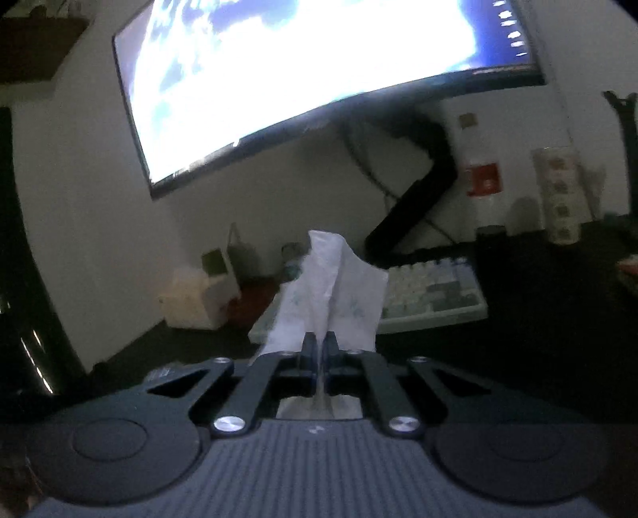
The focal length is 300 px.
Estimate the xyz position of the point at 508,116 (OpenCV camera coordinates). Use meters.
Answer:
(0.362, -0.287, 0.428)

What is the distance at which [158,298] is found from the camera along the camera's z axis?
1.719 ft

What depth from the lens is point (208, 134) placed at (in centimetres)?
36.9

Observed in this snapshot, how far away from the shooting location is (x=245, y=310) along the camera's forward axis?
47.7cm

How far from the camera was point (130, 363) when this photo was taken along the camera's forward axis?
430 mm

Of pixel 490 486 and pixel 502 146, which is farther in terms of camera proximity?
pixel 502 146

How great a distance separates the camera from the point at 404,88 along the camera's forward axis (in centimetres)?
27.9

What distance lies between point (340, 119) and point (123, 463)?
353mm

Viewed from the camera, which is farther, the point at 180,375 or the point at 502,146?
the point at 502,146

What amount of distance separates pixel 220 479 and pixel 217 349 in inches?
15.92

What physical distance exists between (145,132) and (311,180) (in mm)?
348

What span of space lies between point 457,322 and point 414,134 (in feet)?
1.121

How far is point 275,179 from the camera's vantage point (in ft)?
2.090

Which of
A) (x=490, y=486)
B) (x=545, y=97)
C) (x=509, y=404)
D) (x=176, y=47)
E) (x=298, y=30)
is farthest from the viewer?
(x=545, y=97)

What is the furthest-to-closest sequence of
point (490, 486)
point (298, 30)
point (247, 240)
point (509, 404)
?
point (247, 240) > point (298, 30) > point (509, 404) > point (490, 486)

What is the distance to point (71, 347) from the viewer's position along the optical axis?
0.896 metres

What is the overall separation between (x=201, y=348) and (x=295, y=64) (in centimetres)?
42.2

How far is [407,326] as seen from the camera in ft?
1.064

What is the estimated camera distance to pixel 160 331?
546mm

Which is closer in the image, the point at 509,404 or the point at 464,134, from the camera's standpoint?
the point at 509,404

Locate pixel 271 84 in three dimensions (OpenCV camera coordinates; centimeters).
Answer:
(-5.8, -22.9, 32.0)

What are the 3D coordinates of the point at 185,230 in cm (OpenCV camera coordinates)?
(-36.1, -10.3, 75.8)

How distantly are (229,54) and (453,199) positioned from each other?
0.464m
